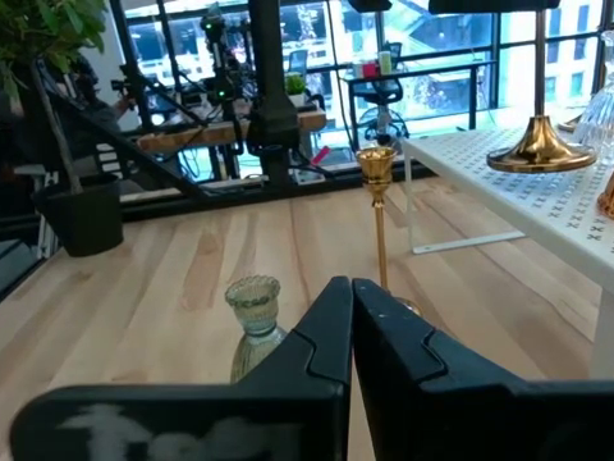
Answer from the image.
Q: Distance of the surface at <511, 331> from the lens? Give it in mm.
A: 347 mm
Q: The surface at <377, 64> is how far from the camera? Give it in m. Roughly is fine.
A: 3.43 m
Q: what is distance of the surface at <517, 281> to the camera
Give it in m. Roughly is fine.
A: 0.42 m
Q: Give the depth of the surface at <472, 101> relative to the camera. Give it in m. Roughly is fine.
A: 3.59 m
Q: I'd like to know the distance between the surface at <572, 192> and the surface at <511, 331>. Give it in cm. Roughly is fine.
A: 14 cm
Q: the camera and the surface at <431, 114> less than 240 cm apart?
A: no
